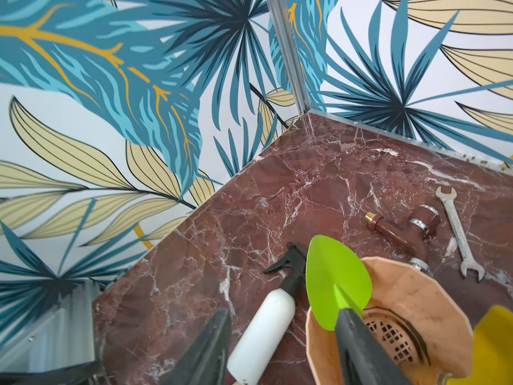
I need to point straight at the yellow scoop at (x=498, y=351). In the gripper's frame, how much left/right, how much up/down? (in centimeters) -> Right by 12.0 centimetres / down by 4.1 centimetres.
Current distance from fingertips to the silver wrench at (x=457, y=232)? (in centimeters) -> 35.6 centimetres.
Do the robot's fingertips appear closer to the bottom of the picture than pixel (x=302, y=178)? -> Yes.
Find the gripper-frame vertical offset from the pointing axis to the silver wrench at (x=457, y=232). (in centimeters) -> Down by 11.0 centimetres.
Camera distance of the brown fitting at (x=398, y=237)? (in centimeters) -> 34.1 centimetres.
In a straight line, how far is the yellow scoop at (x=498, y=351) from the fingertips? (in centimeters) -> 12.7 centimetres.
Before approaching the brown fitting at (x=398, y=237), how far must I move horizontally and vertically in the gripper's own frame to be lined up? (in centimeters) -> Right by 17.6 centimetres / down by 12.1 centimetres.
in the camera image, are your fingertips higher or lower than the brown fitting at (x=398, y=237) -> Lower.
